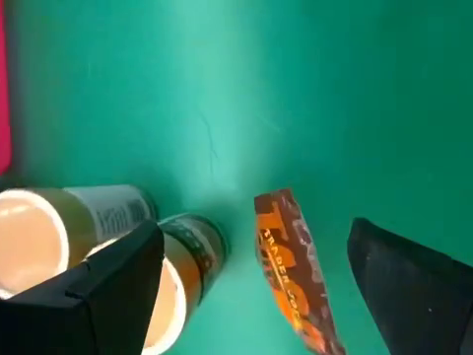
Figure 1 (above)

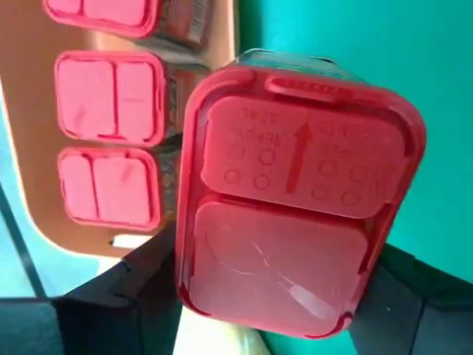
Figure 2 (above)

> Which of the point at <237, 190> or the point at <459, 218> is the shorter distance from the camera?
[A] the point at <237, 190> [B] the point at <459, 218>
A
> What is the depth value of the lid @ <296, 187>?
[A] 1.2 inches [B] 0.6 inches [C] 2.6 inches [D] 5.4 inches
C
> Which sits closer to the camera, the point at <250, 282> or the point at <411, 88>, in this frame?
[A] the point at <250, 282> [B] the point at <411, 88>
A
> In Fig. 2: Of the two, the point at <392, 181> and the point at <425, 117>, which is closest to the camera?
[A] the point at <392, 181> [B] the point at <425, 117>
A
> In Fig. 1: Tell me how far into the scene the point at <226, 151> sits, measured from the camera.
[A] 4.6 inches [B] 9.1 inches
B
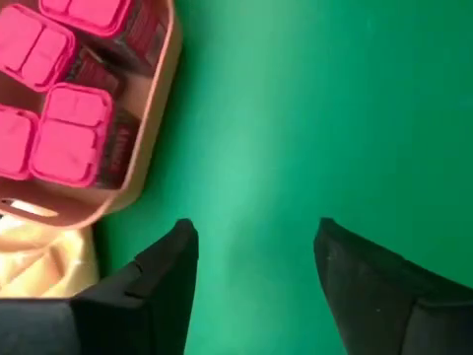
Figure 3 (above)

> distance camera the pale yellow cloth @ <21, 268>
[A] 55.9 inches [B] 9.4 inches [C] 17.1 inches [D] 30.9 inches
B
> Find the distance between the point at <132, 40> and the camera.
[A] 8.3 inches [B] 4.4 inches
A
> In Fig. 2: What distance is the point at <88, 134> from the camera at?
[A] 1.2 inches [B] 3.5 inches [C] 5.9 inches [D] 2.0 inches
C
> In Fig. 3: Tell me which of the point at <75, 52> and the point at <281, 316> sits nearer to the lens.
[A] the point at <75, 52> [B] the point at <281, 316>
A
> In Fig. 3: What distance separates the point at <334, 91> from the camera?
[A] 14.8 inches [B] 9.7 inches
B
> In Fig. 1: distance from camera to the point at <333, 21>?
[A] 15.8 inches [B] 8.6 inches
B
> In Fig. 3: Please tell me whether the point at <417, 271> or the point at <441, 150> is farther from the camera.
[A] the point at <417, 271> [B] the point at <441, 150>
B
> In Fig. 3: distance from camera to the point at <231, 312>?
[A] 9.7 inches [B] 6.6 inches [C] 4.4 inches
A
